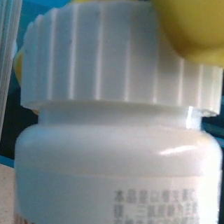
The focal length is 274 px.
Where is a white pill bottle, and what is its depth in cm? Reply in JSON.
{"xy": [112, 213], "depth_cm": 4.5}
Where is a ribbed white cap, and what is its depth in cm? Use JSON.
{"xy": [112, 59], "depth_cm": 4.6}
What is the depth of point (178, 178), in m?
0.047
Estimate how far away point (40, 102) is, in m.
0.054
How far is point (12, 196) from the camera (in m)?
0.584
